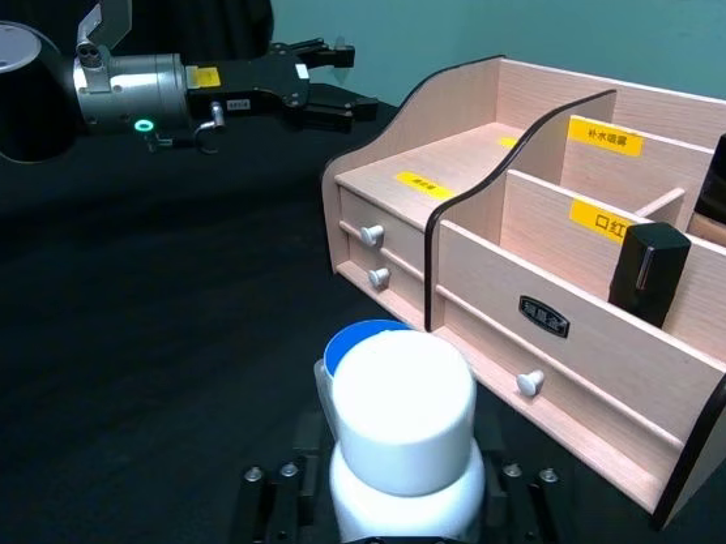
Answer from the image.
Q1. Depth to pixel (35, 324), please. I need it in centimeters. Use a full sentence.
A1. Pixel (35, 324) appears at a camera distance of 39.2 centimeters.

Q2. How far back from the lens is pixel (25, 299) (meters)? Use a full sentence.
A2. The range from the camera to pixel (25, 299) is 0.419 meters.

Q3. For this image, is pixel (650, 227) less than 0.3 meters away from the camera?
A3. yes

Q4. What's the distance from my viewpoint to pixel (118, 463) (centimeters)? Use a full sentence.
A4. The depth of pixel (118, 463) is 28.4 centimeters.

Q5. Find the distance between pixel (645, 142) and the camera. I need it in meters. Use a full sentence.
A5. Pixel (645, 142) appears at a camera distance of 0.297 meters.

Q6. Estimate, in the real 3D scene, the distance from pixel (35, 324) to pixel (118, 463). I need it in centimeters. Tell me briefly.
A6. Straight-line distance, pixel (35, 324) to pixel (118, 463): 17.0 centimeters.

